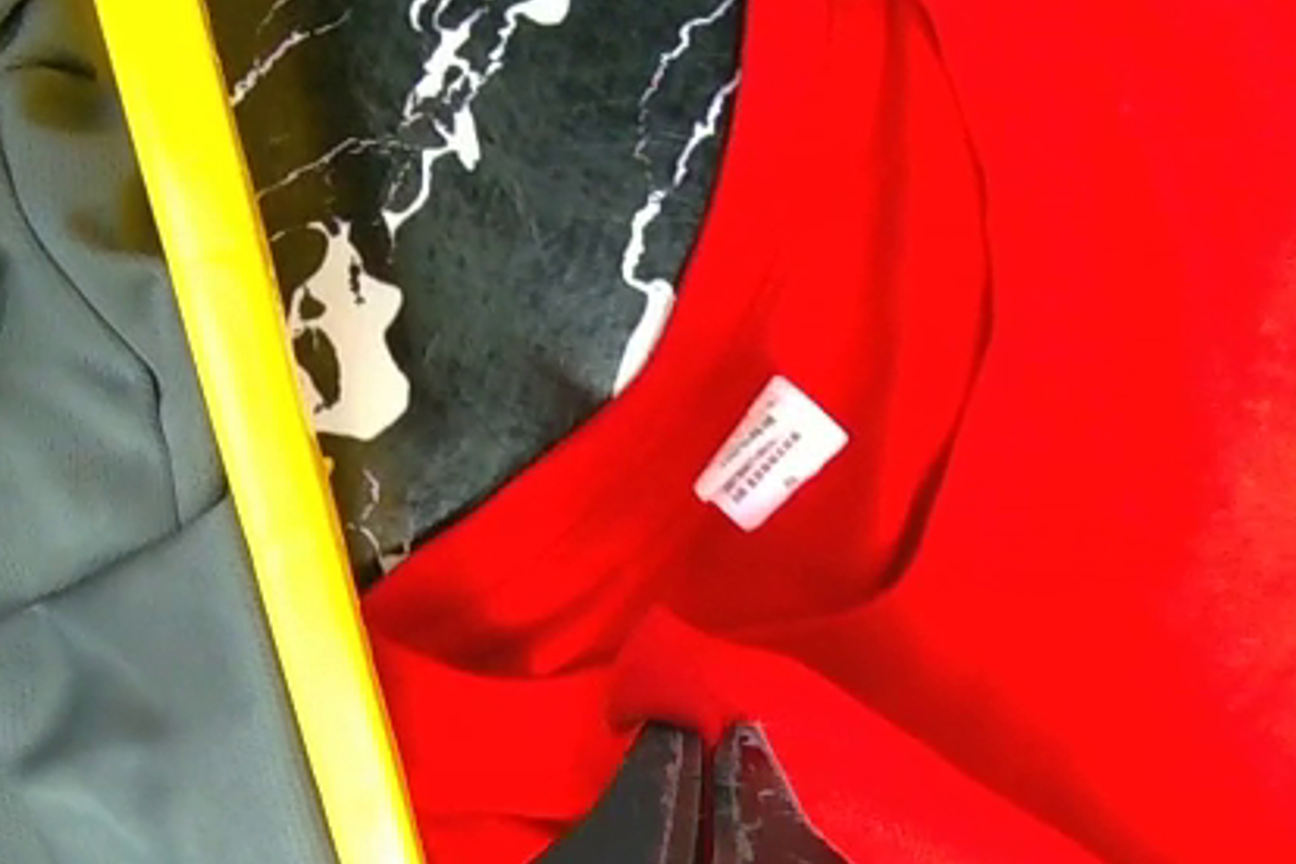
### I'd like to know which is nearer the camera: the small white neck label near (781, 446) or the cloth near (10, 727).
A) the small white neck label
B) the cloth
B

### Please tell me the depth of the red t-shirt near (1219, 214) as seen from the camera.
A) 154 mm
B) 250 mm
B

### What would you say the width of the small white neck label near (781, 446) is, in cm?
1.7 cm

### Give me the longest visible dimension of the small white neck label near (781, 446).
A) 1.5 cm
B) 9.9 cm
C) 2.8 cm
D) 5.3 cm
C

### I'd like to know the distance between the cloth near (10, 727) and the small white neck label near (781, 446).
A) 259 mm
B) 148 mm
B

